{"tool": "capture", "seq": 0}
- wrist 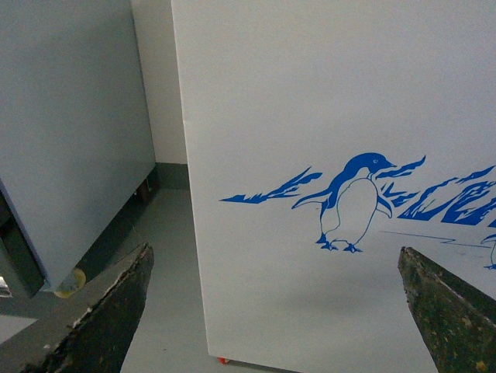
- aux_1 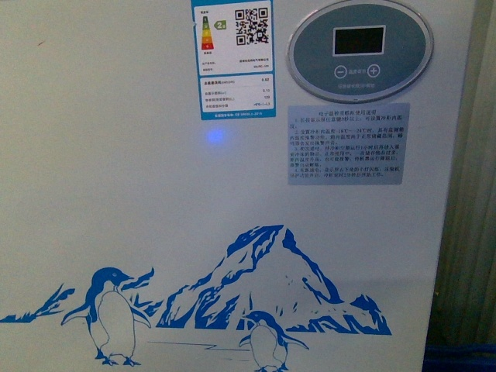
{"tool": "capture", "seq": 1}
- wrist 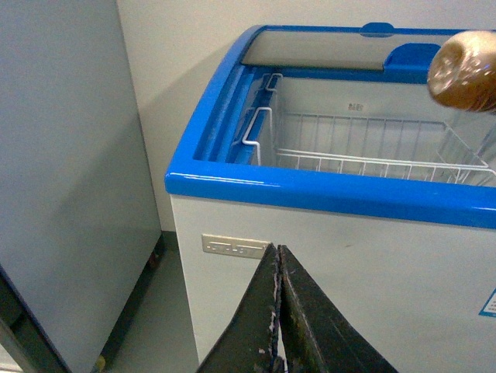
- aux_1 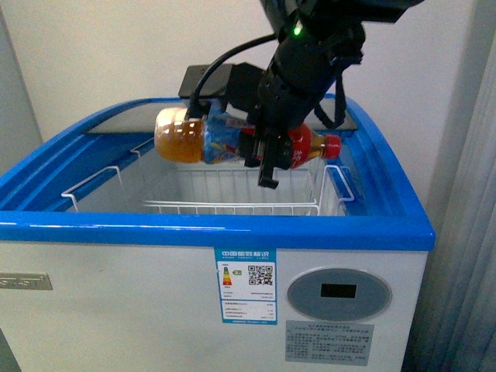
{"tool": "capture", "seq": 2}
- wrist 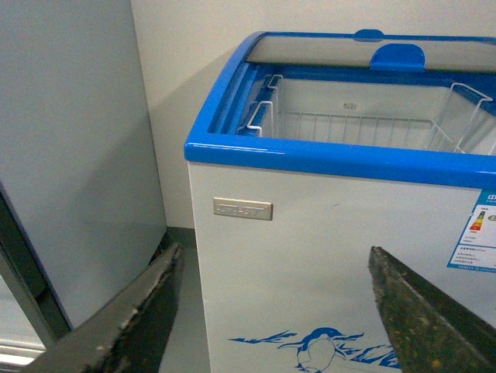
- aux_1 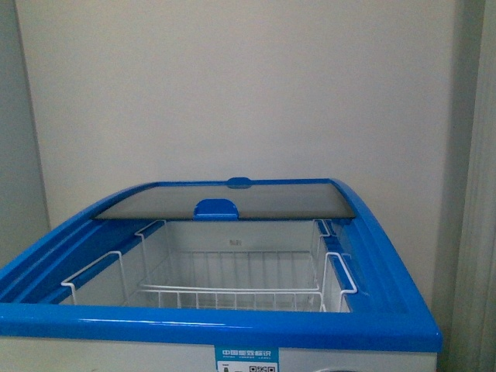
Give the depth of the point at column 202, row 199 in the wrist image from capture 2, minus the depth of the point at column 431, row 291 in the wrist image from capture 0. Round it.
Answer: 28 cm
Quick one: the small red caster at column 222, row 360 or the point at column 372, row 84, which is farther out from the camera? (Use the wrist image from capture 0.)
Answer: The small red caster at column 222, row 360
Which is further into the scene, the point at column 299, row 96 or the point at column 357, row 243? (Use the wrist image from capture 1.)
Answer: The point at column 299, row 96
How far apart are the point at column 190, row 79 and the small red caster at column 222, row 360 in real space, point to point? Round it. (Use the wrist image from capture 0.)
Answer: Roughly 46 cm
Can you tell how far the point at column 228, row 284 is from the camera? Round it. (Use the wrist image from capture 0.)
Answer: Roughly 44 cm
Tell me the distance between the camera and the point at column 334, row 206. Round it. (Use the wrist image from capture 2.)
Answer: Roughly 34 cm
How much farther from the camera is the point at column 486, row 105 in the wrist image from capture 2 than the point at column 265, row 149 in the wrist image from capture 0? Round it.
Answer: 25 cm
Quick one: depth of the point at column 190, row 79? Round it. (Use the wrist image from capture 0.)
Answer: Roughly 30 cm
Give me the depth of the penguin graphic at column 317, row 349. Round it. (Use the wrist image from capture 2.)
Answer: Roughly 48 cm
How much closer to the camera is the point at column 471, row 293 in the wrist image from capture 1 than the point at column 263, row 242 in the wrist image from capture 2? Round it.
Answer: 10 cm
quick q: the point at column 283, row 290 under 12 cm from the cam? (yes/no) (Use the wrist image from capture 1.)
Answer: Yes
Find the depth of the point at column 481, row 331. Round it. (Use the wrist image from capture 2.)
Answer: Roughly 7 cm
